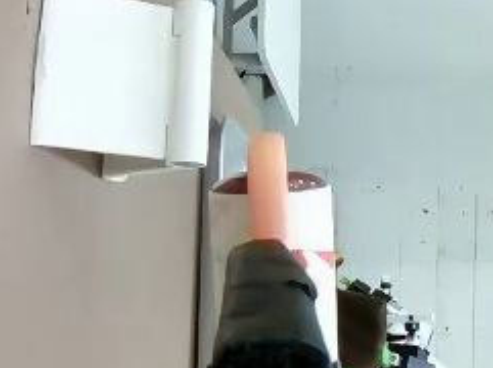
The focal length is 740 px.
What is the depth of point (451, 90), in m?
4.525
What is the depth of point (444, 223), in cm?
449.4
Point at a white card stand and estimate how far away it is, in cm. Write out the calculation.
Position in the image: (125, 66)
Edge pixels: (36, 78), (210, 91)
Size in the image = √((210 - 36)² + (91 - 78)²) = 174 px
Real size ≈ 10.9 cm
Depth = focal length · real size / size in the image = 740 · 10.9 / 174 = 46.4 cm
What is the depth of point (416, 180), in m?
4.576
